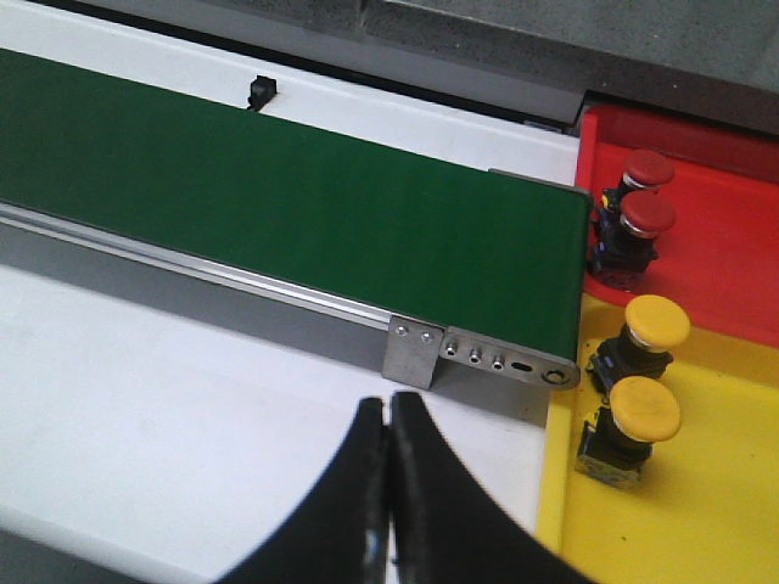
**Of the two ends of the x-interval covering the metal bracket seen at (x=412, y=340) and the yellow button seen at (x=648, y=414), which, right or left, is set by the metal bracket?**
left

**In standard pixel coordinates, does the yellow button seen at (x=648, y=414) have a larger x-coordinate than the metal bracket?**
yes

